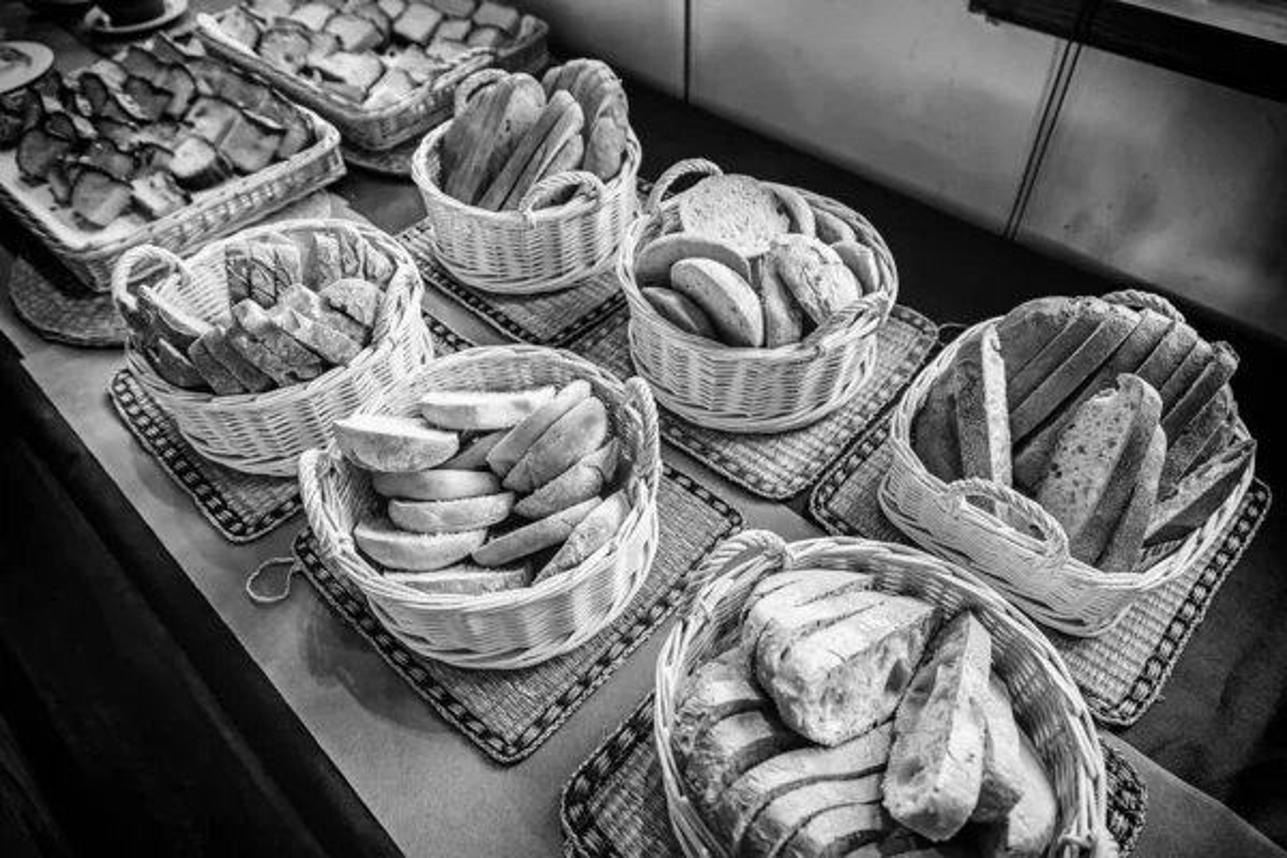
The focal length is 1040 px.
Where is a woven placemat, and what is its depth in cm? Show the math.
Location: (1088, 659)
Opposite edges: (818, 487), (1191, 633)
Size in pixels = √((1191 − 818)² + (633 − 487)²) = 401 px
Actual size ≈ 33.1 cm
Depth = focal length × actual size / size in pixels = 1040 × 33.1 / 401 = 85.8 cm
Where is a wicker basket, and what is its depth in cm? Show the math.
Location: (1017, 550)
Opposite edges: (893, 460), (1163, 584)
Size in pixels = √((1163 − 893)² + (584 − 460)²) = 297 px
Actual size ≈ 23.2 cm
Depth = focal length × actual size / size in pixels = 1040 × 23.2 / 297 = 81.2 cm
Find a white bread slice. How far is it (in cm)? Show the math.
Location: (942, 734)
Opposite edges: (923, 835), (966, 612)
Size in pixels = √((966 − 923)² + (835 − 612)²) = 227 px
Actual size ≈ 14.2 cm
Depth = focal length × actual size / size in pixels = 1040 × 14.2 / 227 = 65.1 cm
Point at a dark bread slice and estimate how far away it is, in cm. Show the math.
Location: (1135, 511)
Opposite edges: (1112, 573), (1163, 432)
Size in pixels = √((1163 − 1112)² + (573 − 432)²) = 150 px
Actual size ≈ 11.4 cm
Depth = focal length × actual size / size in pixels = 1040 × 11.4 / 150 = 79.0 cm
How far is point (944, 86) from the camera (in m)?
1.187
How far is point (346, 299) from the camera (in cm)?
95.9
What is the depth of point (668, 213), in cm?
106.3
